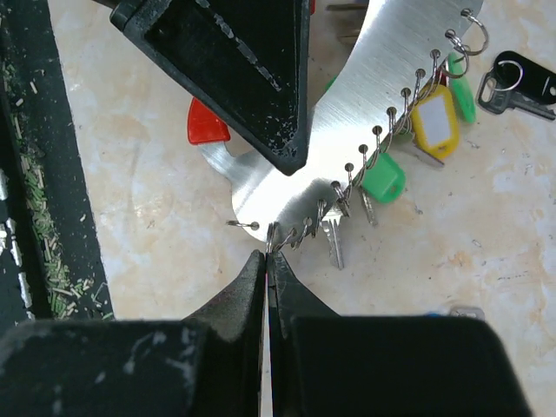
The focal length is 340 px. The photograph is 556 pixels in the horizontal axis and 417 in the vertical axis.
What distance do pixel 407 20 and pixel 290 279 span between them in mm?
118

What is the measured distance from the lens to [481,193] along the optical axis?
0.682 feet

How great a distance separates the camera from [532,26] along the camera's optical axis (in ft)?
0.69

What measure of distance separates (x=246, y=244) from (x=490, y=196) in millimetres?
153

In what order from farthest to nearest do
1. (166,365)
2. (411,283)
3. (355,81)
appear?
(411,283) → (355,81) → (166,365)

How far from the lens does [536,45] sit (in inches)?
8.28

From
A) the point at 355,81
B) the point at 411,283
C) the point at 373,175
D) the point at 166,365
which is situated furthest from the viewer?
the point at 411,283

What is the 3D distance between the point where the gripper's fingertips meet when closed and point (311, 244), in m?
0.06

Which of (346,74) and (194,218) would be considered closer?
(346,74)

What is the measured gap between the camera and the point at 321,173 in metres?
0.15

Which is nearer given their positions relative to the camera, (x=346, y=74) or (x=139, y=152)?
(x=346, y=74)

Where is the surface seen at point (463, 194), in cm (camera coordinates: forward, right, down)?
(20.7, 11.4, -1.1)

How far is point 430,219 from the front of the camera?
0.20m

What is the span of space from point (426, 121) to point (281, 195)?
0.10 metres

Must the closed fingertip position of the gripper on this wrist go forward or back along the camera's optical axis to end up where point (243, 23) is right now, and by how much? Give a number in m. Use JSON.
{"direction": "back", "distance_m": 0.033}

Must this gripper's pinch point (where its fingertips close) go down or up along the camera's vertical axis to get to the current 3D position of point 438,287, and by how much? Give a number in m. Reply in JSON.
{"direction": "down", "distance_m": 0.026}

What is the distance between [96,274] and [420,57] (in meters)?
0.21

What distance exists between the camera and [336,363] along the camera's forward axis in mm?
32

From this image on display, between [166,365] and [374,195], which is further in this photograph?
[374,195]

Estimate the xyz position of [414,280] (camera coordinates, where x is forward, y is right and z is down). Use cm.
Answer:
(20.5, 8.3, 4.2)

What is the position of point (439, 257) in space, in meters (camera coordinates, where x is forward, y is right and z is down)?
(0.206, 0.098, 0.028)

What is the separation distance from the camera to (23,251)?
0.19 m

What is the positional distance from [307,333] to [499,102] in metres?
0.23

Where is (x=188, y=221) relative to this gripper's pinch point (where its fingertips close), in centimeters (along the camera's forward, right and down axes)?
(4.6, -4.8, -1.4)

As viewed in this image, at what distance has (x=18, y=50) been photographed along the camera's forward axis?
0.20 metres

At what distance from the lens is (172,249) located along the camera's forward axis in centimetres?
19.4
